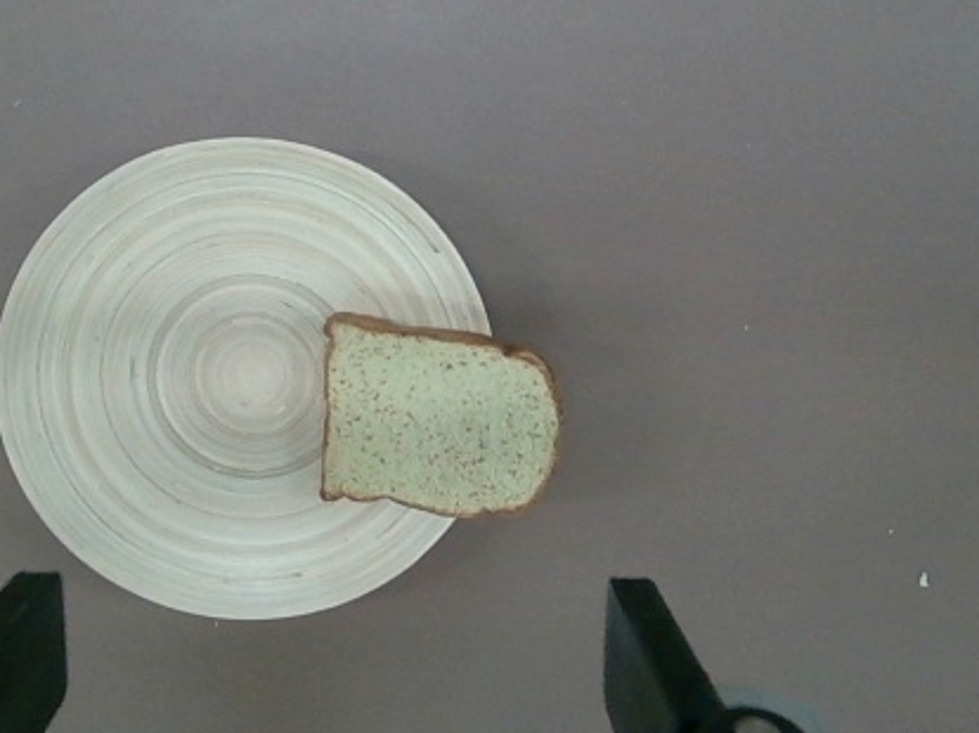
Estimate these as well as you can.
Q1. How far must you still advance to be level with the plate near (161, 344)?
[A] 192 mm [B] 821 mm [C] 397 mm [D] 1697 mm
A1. C

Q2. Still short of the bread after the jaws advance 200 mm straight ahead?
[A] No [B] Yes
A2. B

